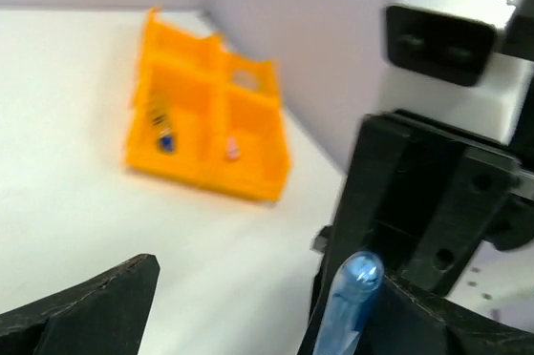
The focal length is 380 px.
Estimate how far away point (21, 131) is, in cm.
47.1
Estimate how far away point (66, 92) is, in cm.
54.1
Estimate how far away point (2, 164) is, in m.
0.436
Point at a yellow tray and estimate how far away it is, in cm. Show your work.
Location: (252, 187)
Edges: (134, 88), (284, 124)
Size in the image = √((284 − 134)² + (124 − 88)²) = 154 px
Actual size ≈ 24.3 cm
Distance from the camera = focal length × actual size ÷ size in the image = 380 × 24.3 ÷ 154 = 60.0 cm
